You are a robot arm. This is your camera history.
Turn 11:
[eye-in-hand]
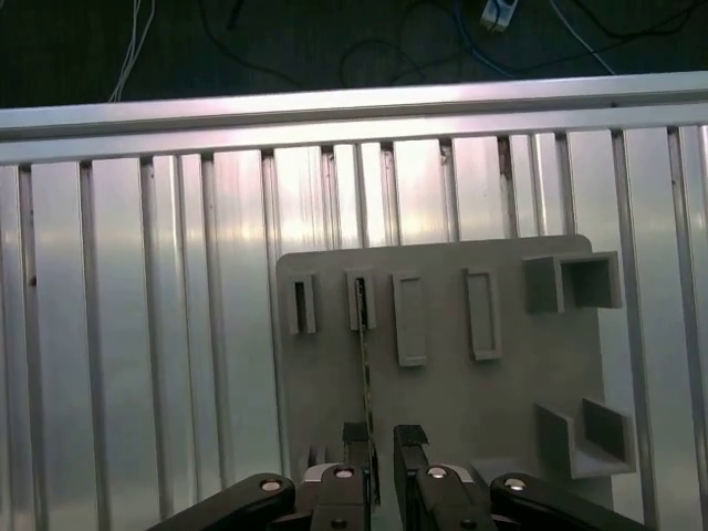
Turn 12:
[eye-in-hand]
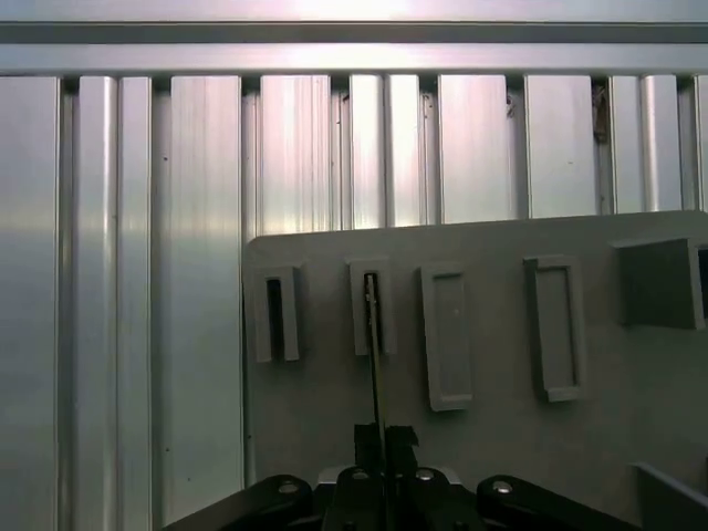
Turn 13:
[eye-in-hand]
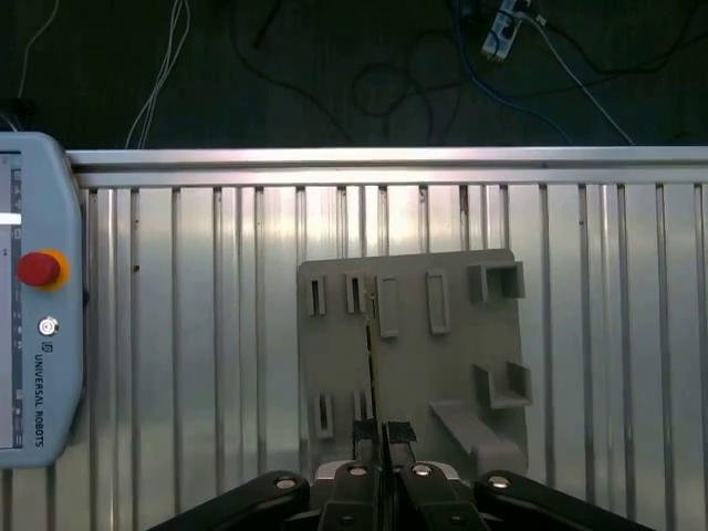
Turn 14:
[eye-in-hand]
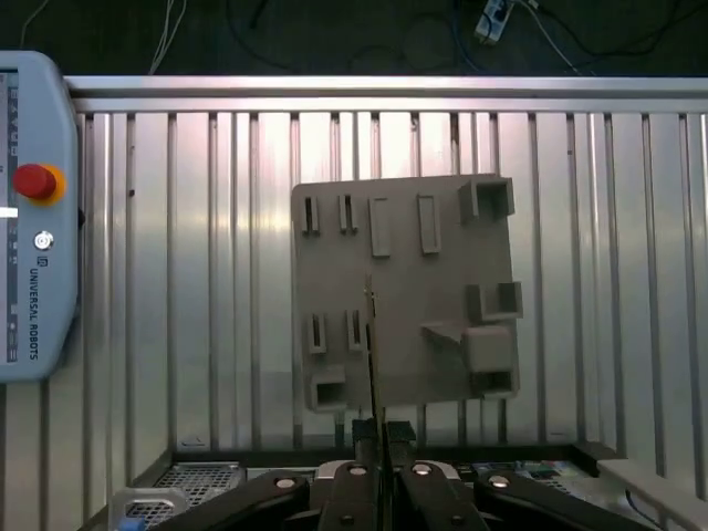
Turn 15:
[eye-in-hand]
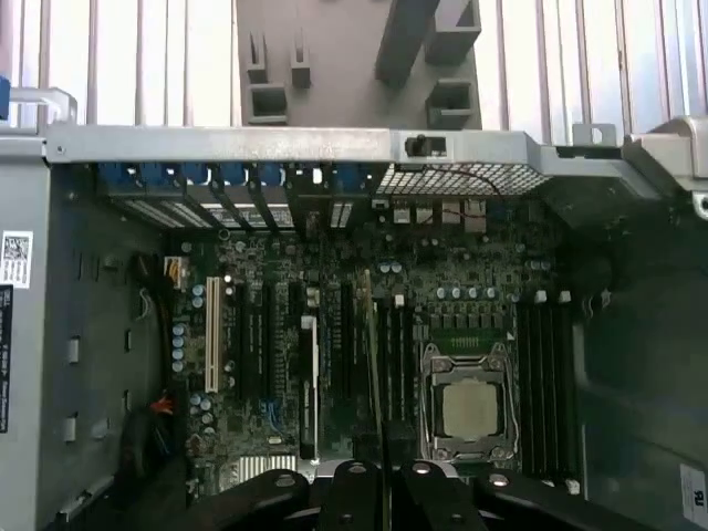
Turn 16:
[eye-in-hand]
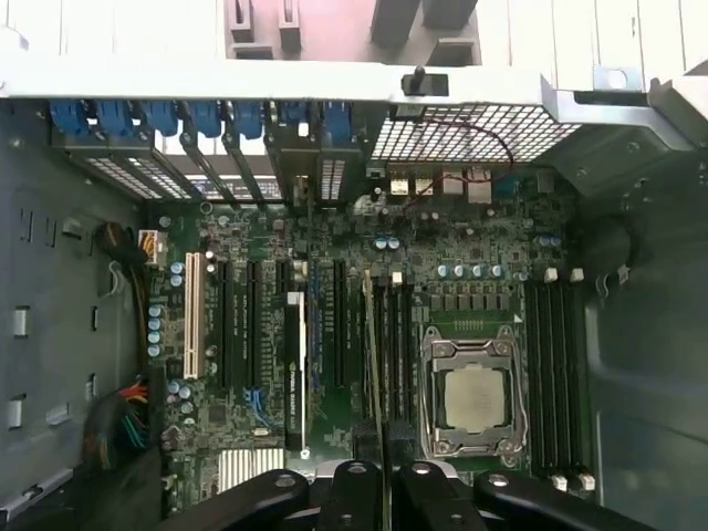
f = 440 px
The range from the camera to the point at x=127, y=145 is 20.8cm.
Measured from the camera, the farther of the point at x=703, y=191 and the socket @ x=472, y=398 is the socket @ x=472, y=398.
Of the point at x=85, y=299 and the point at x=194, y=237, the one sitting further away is the point at x=194, y=237.
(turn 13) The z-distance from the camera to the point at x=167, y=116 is 124.7cm.
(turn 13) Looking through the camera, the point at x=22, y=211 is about 38.0cm away.
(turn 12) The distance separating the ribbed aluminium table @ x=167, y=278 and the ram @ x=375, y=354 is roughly 9.7cm.
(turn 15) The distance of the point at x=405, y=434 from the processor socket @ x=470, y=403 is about 21.1cm.
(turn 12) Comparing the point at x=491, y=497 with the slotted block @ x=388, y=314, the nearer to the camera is the point at x=491, y=497.
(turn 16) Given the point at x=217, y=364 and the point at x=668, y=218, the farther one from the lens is the point at x=217, y=364.
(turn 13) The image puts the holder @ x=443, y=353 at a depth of 41.3cm.
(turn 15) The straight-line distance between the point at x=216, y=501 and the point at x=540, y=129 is 40.0cm.
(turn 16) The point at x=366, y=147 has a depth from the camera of 26.8cm.
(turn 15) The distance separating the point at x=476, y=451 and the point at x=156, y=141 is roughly 30.9cm.
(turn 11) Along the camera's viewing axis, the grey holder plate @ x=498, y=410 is 27.9cm out.
